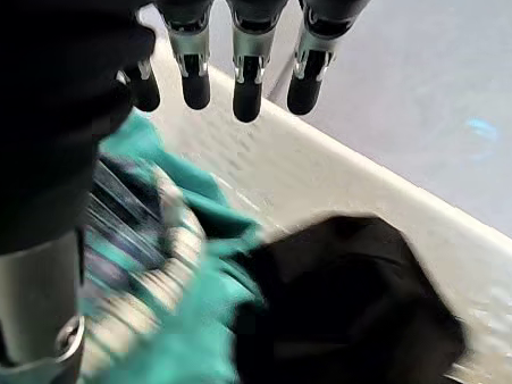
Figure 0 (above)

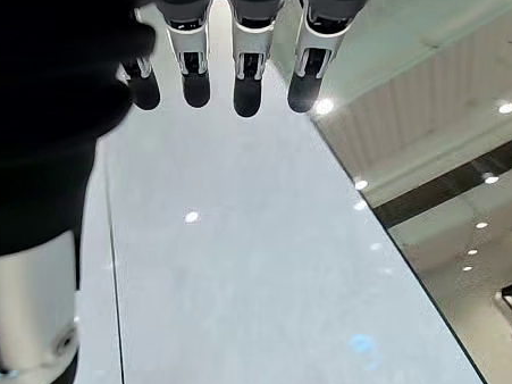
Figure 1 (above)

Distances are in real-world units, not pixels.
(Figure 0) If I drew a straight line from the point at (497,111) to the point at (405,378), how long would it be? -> 16.2 inches
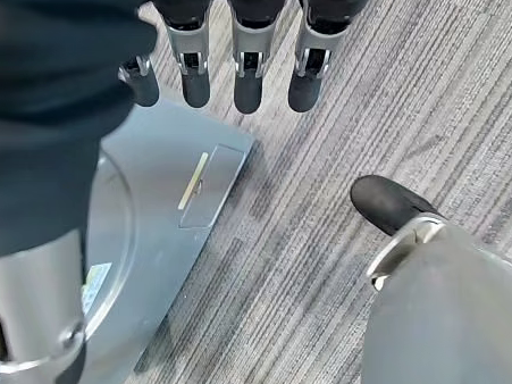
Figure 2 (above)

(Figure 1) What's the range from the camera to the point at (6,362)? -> 2.3 inches
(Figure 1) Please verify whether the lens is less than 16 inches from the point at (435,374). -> No
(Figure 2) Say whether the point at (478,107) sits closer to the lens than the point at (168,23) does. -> No
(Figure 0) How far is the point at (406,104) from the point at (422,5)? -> 4.9 inches
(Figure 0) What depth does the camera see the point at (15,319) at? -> 2.5 inches
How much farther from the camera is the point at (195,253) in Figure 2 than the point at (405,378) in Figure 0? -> 14.9 inches
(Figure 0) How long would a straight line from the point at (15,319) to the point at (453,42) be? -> 22.1 inches
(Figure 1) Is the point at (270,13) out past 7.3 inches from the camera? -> No
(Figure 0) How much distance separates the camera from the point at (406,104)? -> 20.1 inches
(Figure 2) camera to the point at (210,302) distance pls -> 26.2 inches
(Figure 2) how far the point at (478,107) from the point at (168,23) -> 20.1 inches
